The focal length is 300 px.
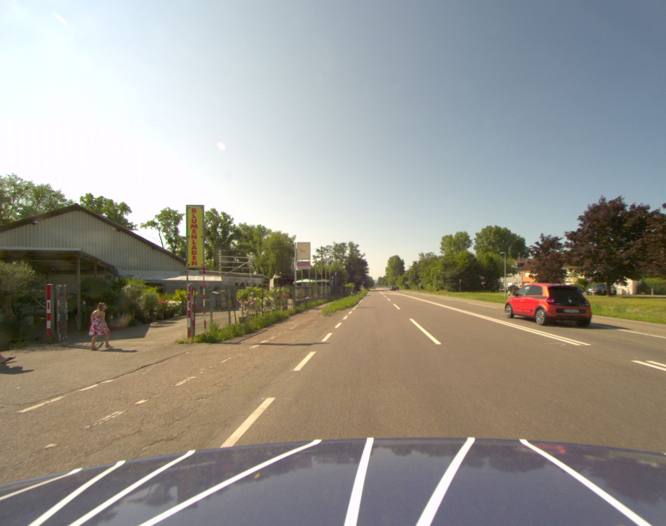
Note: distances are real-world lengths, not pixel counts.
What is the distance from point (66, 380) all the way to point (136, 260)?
77.1 feet

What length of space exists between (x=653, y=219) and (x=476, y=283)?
141 feet

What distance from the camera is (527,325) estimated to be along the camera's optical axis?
406 inches

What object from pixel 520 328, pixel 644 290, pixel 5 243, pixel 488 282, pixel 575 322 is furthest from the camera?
pixel 488 282

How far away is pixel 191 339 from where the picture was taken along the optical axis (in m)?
10.3

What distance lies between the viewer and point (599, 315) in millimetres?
7348

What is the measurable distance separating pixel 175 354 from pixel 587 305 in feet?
39.0

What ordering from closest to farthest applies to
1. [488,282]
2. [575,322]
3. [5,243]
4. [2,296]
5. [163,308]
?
1. [575,322]
2. [2,296]
3. [163,308]
4. [5,243]
5. [488,282]

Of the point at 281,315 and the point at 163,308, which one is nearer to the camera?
the point at 281,315

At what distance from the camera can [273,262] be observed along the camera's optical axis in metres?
53.6

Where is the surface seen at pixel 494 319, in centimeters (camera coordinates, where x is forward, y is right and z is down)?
(1222, 721, 252)

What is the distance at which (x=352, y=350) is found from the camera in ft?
25.1

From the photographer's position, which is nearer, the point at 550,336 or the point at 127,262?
the point at 550,336

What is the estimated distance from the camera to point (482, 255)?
227ft

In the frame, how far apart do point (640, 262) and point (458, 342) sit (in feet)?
96.0

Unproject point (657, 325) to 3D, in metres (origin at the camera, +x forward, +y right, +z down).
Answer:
(10.20, 13.03, 2.45)

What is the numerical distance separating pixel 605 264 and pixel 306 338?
3239 centimetres

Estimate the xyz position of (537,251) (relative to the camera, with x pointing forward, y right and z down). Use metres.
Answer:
(45.29, 33.61, -1.89)

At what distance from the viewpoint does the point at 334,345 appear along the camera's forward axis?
851 cm

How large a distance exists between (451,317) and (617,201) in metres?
28.4

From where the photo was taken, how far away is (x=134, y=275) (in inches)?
1082

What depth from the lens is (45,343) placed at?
11707 millimetres

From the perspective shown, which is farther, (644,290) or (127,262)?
(644,290)
